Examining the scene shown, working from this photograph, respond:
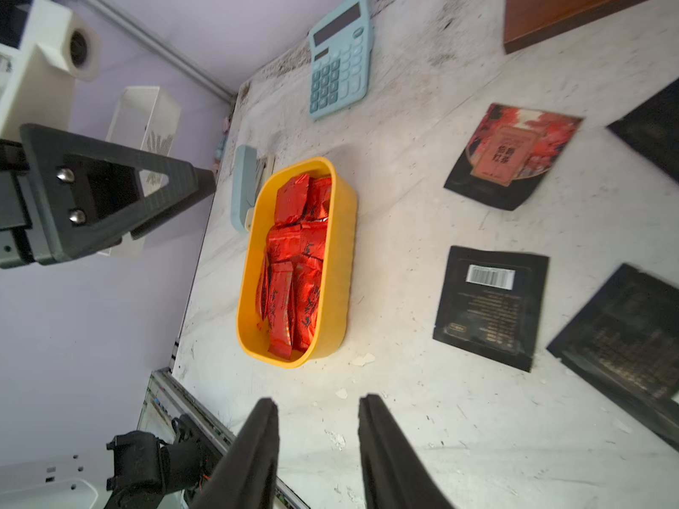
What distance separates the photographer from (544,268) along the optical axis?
249 millimetres

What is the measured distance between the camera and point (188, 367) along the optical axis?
58.8cm

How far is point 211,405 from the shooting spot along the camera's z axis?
1.659ft

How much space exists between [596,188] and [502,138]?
0.279 ft

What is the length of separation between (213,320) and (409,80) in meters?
0.521

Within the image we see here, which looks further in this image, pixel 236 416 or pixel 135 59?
pixel 135 59

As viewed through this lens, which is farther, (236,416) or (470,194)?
(236,416)

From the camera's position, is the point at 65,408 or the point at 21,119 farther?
the point at 65,408

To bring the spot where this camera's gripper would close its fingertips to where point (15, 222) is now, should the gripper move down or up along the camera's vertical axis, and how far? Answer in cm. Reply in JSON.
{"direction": "up", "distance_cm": 6.4}

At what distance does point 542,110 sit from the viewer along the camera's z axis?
27.5 cm

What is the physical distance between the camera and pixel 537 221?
0.855ft

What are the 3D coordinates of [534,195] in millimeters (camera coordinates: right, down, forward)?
(170, -49, 266)

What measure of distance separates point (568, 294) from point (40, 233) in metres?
0.349

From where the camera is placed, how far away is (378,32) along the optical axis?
0.439m

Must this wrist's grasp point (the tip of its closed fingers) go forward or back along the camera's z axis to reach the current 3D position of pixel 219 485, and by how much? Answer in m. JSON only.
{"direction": "back", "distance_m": 0.036}

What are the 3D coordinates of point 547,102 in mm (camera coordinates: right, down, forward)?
(188, -130, 276)

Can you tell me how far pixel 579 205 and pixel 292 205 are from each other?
281 millimetres

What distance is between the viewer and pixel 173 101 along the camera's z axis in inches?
22.14

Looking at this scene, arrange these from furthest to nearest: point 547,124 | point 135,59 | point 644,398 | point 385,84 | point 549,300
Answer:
point 135,59
point 385,84
point 547,124
point 549,300
point 644,398

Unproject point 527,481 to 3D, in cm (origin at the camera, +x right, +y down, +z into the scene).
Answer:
(13.8, 15.8, 22.9)

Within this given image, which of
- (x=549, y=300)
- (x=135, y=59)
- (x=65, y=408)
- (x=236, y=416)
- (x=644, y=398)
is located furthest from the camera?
(x=135, y=59)

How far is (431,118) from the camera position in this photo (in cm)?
34.7

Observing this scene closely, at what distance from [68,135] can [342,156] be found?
0.338m

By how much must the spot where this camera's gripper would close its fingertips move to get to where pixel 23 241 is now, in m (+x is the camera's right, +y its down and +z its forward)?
(-0.158, -0.055, 0.039)

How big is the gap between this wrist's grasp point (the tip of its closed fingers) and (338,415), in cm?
27.4

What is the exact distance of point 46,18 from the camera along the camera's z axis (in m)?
0.144

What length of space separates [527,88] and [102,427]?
0.958 m
